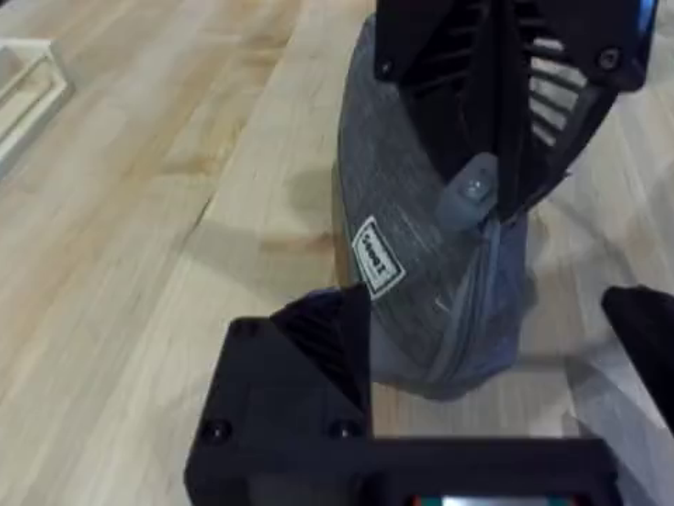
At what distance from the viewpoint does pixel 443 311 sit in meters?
0.20

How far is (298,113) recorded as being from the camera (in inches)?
15.79

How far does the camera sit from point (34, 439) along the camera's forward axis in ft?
0.78

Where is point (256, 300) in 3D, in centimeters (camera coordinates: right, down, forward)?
(-4.4, 2.6, 28.2)

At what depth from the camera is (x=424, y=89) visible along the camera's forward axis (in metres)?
0.18

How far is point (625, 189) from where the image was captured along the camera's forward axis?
1.060 ft

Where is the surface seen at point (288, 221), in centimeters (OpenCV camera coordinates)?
(-3.0, -2.0, 32.1)

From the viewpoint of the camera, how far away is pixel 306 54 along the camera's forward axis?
463 millimetres

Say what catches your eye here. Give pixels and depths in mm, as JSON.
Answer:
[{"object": "bag", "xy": [440, 267], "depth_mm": 202}]

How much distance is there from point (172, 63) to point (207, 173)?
6.38 inches

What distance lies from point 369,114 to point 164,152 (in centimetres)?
20.3

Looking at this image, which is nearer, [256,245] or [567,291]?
[567,291]

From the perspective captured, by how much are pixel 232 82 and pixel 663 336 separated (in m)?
0.38

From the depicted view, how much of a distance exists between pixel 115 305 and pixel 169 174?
0.11 metres

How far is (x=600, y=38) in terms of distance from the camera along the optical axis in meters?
0.14

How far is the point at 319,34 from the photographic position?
490 mm

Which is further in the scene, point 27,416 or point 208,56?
point 208,56
